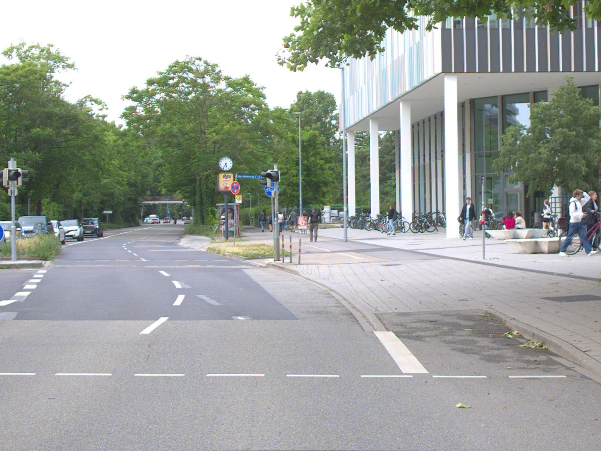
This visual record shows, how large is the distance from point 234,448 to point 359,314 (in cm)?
1190

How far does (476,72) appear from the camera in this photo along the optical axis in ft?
210

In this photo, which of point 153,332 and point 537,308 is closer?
point 153,332

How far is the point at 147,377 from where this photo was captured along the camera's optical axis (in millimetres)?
12026

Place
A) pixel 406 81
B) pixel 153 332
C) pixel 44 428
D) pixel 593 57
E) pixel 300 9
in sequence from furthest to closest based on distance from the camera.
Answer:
1. pixel 406 81
2. pixel 593 57
3. pixel 300 9
4. pixel 153 332
5. pixel 44 428

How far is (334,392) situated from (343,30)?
897 cm

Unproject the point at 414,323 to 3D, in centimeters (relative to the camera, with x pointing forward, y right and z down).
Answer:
(1805, 160, 136)

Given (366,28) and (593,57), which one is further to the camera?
(593,57)

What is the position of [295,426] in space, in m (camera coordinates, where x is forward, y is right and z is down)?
(9.16, -0.03, 1.42)

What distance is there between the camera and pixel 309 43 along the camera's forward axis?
19417 millimetres

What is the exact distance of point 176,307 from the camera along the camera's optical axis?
21234mm

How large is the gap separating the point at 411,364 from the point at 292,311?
24.3ft

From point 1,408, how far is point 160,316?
31.7 ft

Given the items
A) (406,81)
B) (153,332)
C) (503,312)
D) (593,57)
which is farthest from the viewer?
(406,81)

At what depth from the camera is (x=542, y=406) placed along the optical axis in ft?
33.9

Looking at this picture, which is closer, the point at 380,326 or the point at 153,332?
the point at 153,332

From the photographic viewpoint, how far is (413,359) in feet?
44.7

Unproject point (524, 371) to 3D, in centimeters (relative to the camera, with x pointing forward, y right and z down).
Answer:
(1283, 223, 144)

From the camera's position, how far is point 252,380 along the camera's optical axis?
465 inches

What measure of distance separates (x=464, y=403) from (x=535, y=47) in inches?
2160

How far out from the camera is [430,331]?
16931 mm

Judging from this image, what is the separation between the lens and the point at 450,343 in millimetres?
15361

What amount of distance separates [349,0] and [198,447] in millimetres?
11714
